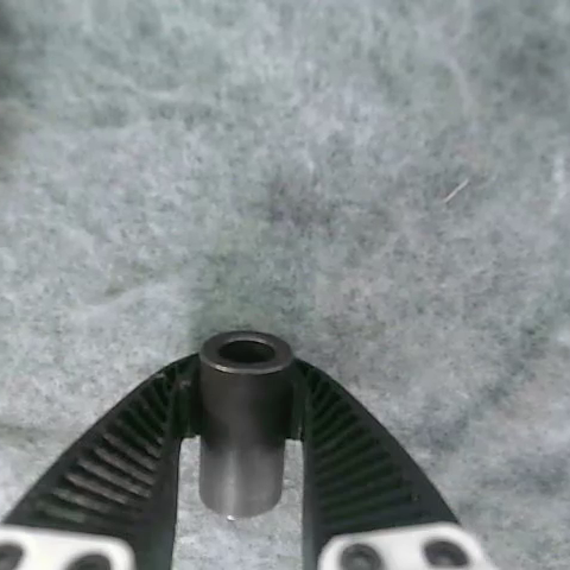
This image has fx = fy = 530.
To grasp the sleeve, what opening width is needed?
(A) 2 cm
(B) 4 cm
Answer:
A
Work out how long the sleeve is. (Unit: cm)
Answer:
4 cm
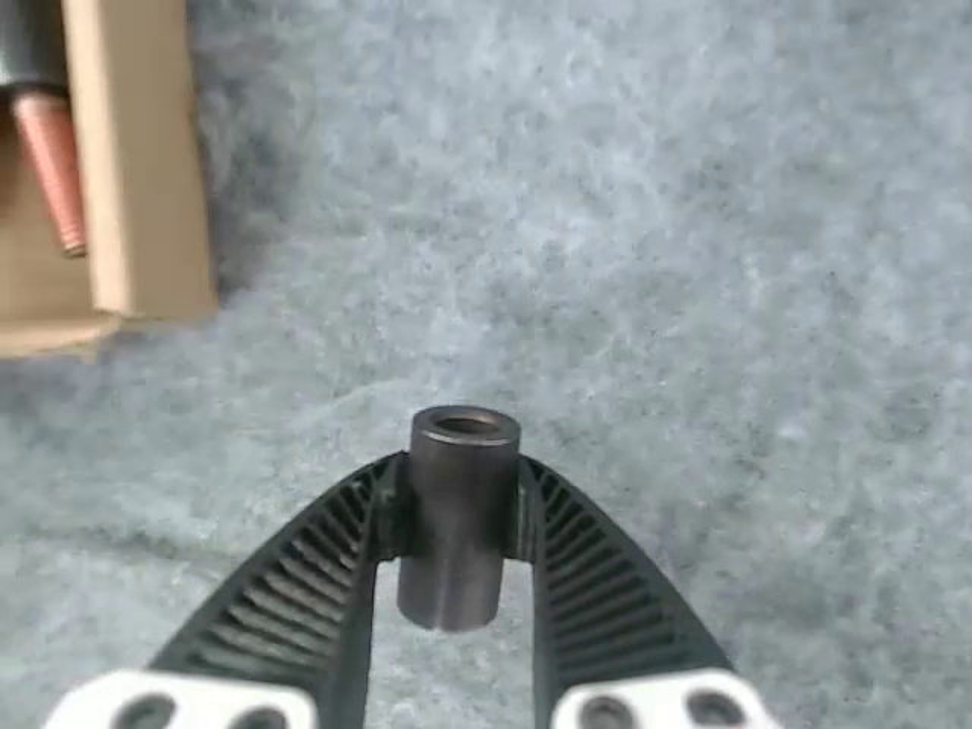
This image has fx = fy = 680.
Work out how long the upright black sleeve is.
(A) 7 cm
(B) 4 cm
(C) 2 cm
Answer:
B
